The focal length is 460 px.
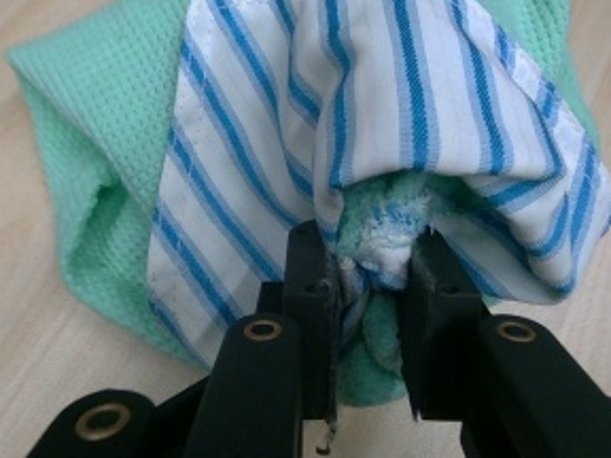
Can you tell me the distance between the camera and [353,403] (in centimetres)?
10.8

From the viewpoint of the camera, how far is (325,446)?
0.115 m

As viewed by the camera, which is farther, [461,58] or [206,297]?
[206,297]

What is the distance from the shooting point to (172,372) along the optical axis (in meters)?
0.107

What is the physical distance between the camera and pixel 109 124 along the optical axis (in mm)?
113

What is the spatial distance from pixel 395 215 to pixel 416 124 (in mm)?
21

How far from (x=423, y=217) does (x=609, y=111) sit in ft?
0.332

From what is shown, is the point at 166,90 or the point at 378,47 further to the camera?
the point at 166,90

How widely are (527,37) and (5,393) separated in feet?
0.526

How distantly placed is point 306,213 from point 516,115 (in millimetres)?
49

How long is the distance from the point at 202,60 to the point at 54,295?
2.96 inches

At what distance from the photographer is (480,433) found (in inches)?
2.72

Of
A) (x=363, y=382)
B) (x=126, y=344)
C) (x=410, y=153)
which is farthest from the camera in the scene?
(x=126, y=344)

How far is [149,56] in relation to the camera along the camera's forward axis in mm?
119

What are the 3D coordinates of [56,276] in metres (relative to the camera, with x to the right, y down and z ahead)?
(-0.069, 0.013, 0.129)

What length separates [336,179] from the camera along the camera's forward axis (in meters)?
0.083

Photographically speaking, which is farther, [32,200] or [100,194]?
[32,200]

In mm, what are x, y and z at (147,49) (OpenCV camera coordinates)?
(-41, -46, 119)

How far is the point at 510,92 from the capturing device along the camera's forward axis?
0.276 feet

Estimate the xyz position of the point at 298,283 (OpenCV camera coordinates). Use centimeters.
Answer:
(-0.1, 0.9, 7.9)

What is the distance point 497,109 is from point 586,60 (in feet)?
0.342

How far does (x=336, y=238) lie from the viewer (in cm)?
9.4

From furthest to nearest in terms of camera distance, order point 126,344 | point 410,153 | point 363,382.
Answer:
point 126,344 → point 363,382 → point 410,153
